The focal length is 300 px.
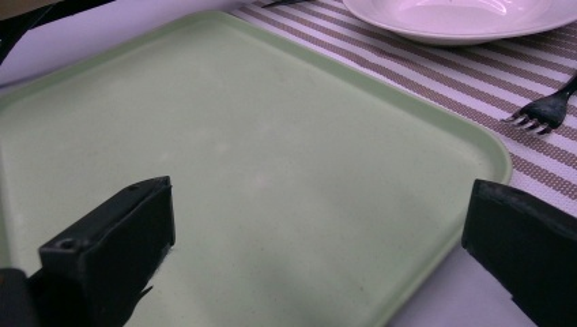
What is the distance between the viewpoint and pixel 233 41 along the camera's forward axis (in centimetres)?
32.2

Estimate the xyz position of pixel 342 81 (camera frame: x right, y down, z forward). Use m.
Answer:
(0.046, -0.069, 0.246)

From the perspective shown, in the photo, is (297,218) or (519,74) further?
(519,74)

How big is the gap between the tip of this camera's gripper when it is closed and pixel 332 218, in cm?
6.0

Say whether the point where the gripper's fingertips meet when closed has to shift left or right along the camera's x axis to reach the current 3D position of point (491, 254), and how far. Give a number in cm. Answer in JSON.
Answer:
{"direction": "right", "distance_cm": 4.7}

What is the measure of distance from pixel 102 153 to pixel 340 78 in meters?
0.201

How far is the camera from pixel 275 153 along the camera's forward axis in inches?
8.06

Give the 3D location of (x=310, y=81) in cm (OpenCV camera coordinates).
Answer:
(2.0, -7.1, 25.3)

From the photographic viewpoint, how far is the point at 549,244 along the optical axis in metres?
0.065

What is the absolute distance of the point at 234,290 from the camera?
0.148 meters

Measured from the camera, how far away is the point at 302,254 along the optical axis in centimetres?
15.5

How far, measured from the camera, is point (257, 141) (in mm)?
215

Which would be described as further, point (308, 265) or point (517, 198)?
point (308, 265)

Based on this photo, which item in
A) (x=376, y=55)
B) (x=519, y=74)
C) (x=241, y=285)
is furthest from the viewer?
(x=376, y=55)

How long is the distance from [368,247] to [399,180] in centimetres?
4.8

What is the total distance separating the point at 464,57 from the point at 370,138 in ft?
0.419

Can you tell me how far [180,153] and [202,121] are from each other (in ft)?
0.113

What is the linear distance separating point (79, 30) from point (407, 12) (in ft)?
1.430

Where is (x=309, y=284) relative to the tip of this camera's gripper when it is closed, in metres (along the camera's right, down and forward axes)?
(0.002, 0.051, 0.033)

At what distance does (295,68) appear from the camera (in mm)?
268

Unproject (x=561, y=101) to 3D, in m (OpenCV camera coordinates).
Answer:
(0.184, -0.042, 0.197)

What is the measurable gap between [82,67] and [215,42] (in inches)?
5.80

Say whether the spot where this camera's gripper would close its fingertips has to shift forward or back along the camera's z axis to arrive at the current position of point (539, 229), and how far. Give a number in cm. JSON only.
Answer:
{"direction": "back", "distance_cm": 4.5}

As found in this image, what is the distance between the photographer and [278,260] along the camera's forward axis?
0.155 meters

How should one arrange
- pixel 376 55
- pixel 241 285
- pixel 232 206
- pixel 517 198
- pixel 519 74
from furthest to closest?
pixel 376 55 > pixel 519 74 > pixel 232 206 > pixel 241 285 > pixel 517 198

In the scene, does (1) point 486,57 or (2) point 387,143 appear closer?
(2) point 387,143

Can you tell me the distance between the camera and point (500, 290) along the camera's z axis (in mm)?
131
